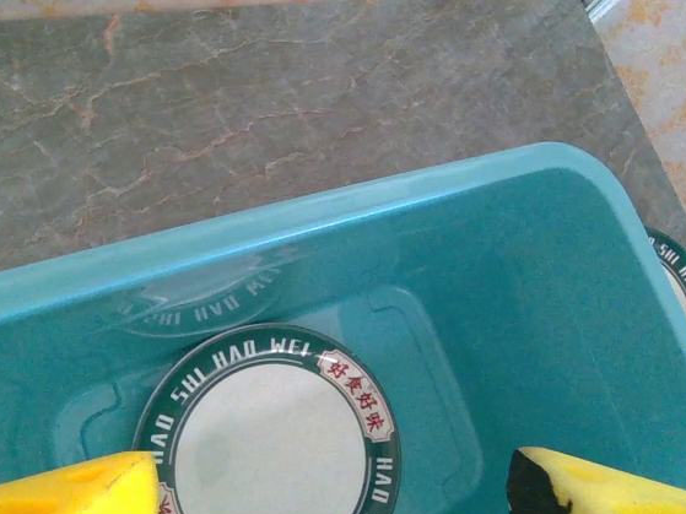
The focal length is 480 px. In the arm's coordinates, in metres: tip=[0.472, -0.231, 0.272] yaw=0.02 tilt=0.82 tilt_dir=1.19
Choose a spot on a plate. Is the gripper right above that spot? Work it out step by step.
Plate: at (269, 429)
Where the gripper would land: (190, 450)
Gap right in the picture: about 0.050 m
Gap up in the picture: about 0.013 m
Picture right, in the arm's axes = (cos(yaw), sin(yaw)) = (cos(0.02), sin(0.02)) = (1.000, 0.020)
Picture up, in the arm's axes = (-sin(yaw), cos(yaw)) = (-0.020, 1.000)
Move = gap right * picture right + gap up * picture up = 0.050 * (1.000, 0.020) + 0.013 * (-0.020, 1.000) = (0.050, 0.014) m
New position = tip + move = (0.472, -0.231) + (0.050, 0.014) = (0.522, -0.217) m
Distance to move = sqrt(0.050^2 + 0.014^2) = 0.052 m
Lined up (within 0.02 m)? 0.052 >= 0.02, so no
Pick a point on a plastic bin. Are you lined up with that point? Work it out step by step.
Plastic bin: at (495, 282)
Where the gripper would land: (190, 450)
Gap right in the picture: about 0.179 m
Gap up in the picture: about 0.104 m
Picture right, in the arm's axes = (cos(yaw), sin(yaw)) = (cos(0.02), sin(0.02)) = (1.000, 0.020)
Picture up, in the arm's axes = (-sin(yaw), cos(yaw)) = (-0.020, 1.000)
Move = gap right * picture right + gap up * picture up = 0.179 * (1.000, 0.020) + 0.104 * (-0.020, 1.000) = (0.177, 0.108) m
New position = tip + move = (0.472, -0.231) + (0.177, 0.108) = (0.649, -0.123) m
Distance to move = sqrt(0.177^2 + 0.108^2) = 0.207 m
Lined up (within 0.02 m)? 0.207 >= 0.02, so no
